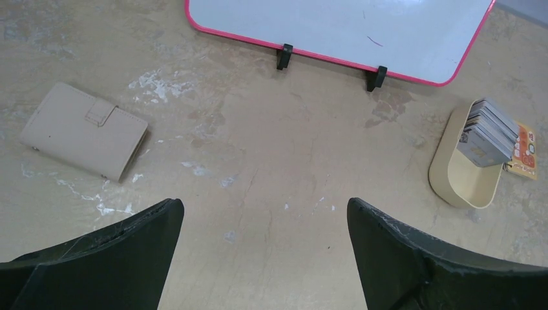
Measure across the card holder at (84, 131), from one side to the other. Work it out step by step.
Actual size: about 7.8 cm
Opposite edges: (70, 164), (98, 98)
Size in the image = sqrt((98 - 70)^2 + (164 - 98)^2) = 72 px
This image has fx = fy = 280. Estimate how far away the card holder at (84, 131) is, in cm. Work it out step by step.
Distance = focal length * actual size / size in the image = 280 * 7.8 / 72 = 30.3 cm
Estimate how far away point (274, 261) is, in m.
0.361
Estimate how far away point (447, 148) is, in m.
0.444
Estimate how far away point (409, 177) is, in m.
0.448
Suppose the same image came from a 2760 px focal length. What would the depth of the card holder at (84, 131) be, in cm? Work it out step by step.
Distance = focal length * actual size / size in the image = 2760 * 7.8 / 72 = 299.0 cm
